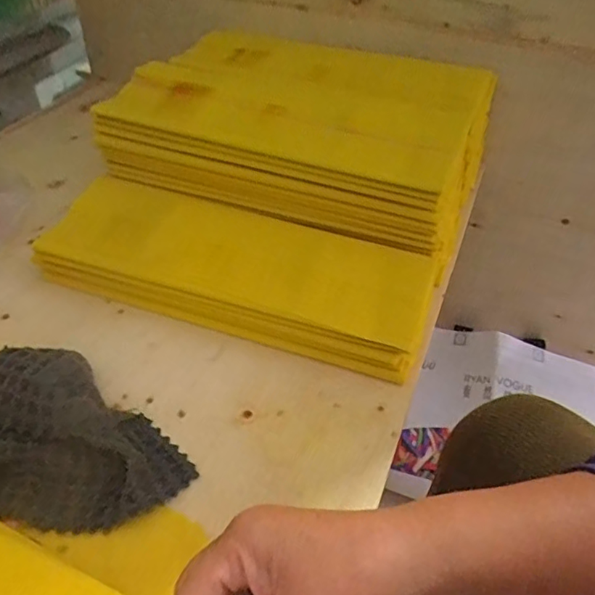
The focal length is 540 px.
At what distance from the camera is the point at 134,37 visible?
84.0 cm

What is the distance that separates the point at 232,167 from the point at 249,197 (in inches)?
1.30

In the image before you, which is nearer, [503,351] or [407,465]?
[407,465]

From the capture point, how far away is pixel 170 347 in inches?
18.87

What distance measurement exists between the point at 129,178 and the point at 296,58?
0.862 ft

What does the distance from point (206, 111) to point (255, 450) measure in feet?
1.162

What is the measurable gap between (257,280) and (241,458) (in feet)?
0.510

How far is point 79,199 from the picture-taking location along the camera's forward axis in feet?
1.858

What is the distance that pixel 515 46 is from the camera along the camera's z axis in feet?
2.089

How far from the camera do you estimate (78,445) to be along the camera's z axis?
393 mm

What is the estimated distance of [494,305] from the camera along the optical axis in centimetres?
89.4

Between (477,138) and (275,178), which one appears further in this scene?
(477,138)

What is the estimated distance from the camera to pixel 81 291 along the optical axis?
53.0 cm

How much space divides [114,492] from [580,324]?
76.0 cm

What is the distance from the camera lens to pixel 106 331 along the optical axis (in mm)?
487

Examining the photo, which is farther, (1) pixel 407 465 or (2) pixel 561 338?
(2) pixel 561 338

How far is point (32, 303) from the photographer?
1.693 ft

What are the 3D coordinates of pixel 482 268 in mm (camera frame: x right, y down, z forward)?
(297, -47, 867)

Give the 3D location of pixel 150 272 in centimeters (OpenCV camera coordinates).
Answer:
(-13.3, -2.3, 49.1)

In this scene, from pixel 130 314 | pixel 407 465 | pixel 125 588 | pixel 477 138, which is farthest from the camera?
pixel 407 465

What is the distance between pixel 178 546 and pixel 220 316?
19.6cm

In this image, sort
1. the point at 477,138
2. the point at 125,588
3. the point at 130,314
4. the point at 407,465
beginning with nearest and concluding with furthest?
1. the point at 125,588
2. the point at 130,314
3. the point at 477,138
4. the point at 407,465

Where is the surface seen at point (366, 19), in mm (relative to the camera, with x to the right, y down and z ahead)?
(88, -356, 692)
